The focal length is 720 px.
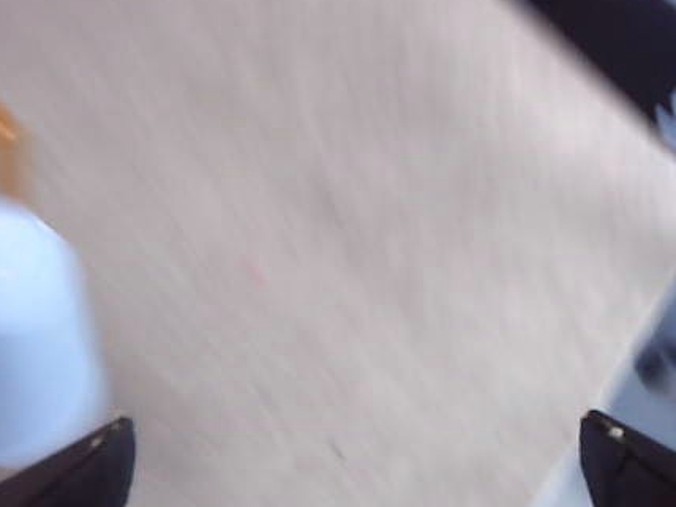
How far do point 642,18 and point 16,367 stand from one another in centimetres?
148.7

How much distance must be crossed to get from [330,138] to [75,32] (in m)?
0.205

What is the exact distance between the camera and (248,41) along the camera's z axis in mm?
611

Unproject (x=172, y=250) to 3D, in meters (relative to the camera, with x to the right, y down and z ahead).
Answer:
(-0.110, -0.002, 0.484)

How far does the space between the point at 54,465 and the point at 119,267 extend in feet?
1.216

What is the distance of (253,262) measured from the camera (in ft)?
1.643

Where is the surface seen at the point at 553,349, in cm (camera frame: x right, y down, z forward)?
(16.9, 7.6, 55.5)

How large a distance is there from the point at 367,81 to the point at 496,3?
0.223 metres

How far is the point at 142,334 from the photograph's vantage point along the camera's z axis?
446 millimetres

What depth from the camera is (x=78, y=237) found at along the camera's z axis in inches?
18.34

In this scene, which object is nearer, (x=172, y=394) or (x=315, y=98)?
(x=172, y=394)

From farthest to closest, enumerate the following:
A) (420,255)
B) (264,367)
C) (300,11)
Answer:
1. (300,11)
2. (420,255)
3. (264,367)

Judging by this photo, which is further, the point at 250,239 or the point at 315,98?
the point at 315,98

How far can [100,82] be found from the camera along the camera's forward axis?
0.535 metres

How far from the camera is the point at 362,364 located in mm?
488

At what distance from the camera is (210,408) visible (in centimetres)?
43.6

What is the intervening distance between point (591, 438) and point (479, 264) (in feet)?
1.492

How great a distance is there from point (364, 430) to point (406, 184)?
219 millimetres

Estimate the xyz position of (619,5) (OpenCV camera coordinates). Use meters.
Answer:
(0.571, -0.502, 1.474)

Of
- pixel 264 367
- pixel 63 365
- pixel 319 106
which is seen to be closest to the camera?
pixel 63 365

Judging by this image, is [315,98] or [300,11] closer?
[315,98]

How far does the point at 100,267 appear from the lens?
0.460 m

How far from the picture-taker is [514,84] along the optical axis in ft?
2.331
